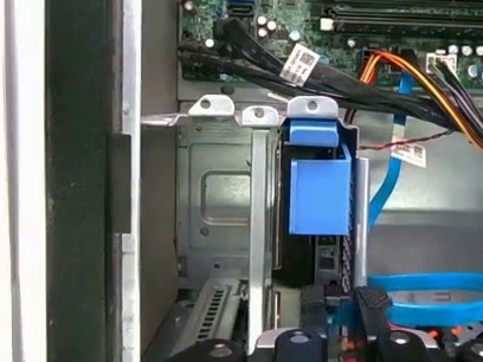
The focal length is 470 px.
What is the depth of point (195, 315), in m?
0.262
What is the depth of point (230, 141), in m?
0.314
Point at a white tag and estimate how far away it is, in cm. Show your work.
Pixel: (303, 59)
Edges: (290, 81), (309, 49)
Size in the image = √((309 − 290)² + (81 − 49)²) = 37 px
Physical size ≈ 1.9 cm
Distance from the camera = focal length × physical size ÷ size in the image = 470 × 1.9 ÷ 37 = 24.1 cm
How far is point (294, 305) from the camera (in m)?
0.169
